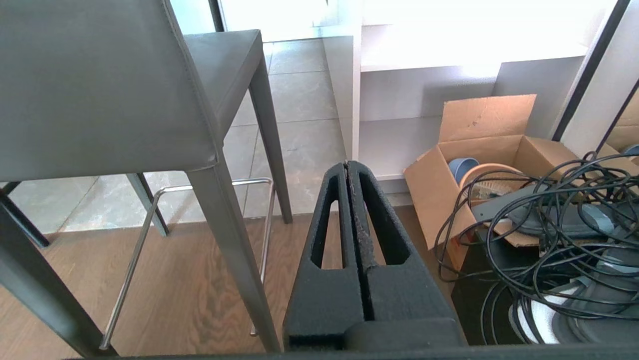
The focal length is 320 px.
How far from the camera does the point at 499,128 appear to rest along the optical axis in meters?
0.885

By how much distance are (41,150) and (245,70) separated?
0.290m

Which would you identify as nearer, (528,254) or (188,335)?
(528,254)

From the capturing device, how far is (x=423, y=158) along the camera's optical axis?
91.7 centimetres

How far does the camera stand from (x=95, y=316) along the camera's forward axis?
80.9cm

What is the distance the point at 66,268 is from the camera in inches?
36.44

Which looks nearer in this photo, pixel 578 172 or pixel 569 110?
pixel 578 172

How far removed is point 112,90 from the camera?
0.988ft

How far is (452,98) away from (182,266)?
3.499 feet

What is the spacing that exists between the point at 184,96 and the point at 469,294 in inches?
26.07

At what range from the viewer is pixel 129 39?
0.899 ft

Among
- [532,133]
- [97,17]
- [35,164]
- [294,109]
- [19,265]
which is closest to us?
[97,17]

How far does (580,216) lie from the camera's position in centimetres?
54.4

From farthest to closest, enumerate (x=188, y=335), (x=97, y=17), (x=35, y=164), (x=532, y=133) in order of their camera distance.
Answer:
(x=532, y=133), (x=188, y=335), (x=35, y=164), (x=97, y=17)

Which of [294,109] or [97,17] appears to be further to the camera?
[294,109]

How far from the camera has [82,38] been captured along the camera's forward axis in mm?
271

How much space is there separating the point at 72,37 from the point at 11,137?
5.57 inches

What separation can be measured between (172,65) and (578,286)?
63.4 centimetres

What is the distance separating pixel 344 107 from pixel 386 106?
228 mm

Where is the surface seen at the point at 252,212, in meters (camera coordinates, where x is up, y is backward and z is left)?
(-0.099, -1.058, 0.228)

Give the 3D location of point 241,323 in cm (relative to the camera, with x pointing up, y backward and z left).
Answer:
(-34.0, -77.1, 19.2)

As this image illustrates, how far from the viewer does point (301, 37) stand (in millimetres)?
2402

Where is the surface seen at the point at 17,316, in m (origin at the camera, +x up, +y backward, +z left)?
(-0.345, -0.820, 0.784)
